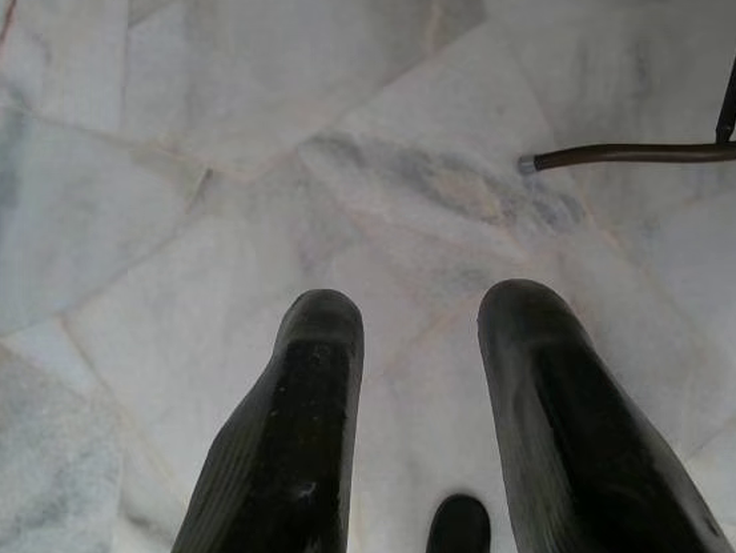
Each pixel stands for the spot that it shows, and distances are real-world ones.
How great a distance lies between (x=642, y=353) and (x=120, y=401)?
2.134 ft

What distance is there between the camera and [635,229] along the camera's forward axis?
0.70 meters

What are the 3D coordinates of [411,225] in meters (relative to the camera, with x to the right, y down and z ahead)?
(0.058, -0.067, 0.717)

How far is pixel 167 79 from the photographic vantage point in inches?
32.32

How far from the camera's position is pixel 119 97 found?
81.7cm

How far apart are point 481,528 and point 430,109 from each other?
0.55 m

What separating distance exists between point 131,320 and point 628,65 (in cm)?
79.6

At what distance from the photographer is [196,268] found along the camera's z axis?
0.72 metres

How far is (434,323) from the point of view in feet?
2.24

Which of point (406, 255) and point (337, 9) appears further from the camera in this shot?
point (337, 9)

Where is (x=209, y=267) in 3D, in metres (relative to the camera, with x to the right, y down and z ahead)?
(-0.208, -0.012, 0.724)

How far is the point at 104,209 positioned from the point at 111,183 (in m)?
0.04

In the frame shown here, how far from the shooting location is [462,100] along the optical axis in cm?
77.3

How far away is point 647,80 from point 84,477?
0.94 metres

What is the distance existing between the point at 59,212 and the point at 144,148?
0.475ft

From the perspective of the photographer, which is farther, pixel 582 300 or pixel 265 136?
pixel 265 136

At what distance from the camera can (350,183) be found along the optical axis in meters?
0.74

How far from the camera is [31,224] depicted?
2.507ft

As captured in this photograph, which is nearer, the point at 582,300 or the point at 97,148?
the point at 582,300

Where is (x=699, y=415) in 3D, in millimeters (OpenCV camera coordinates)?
(400, 167, 641)

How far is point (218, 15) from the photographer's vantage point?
0.85 metres
